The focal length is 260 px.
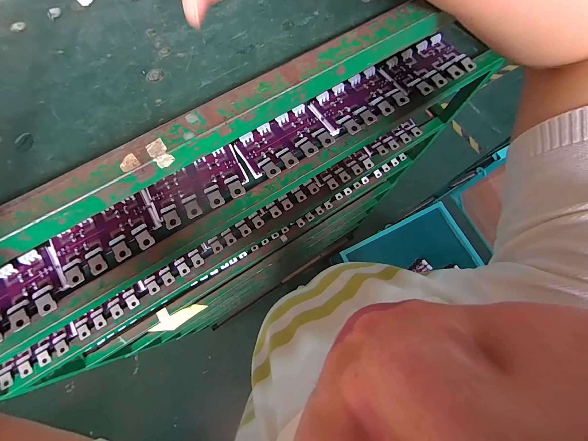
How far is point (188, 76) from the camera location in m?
0.180

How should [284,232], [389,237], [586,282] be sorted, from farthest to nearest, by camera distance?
[389,237], [284,232], [586,282]

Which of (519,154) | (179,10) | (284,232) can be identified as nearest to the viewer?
(179,10)

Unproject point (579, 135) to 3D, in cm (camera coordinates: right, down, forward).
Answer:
(20.0, -5.9, 18.2)

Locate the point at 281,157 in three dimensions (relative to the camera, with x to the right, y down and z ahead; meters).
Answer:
(-0.014, -0.071, 0.293)

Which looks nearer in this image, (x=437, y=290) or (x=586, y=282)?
(x=586, y=282)

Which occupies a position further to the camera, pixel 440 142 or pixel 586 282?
pixel 440 142

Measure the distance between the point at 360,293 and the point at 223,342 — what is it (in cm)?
128.6

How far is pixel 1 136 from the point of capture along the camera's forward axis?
167 millimetres

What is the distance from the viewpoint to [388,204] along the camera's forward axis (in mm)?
1543

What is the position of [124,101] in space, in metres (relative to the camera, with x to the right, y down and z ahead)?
(-0.114, -0.080, 0.174)

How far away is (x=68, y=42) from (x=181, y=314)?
23.00 inches

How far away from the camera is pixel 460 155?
5.465 feet

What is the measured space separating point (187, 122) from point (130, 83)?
62mm

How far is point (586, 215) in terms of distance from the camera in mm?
172

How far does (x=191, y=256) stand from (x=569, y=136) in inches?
17.04

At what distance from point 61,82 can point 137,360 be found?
1576 millimetres

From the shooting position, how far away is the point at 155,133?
0.511ft

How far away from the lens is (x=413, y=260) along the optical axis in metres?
1.130

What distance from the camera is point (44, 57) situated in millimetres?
187

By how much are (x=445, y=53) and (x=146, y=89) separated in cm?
37.2

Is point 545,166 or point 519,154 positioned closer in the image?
point 545,166

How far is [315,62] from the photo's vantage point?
17.2 cm
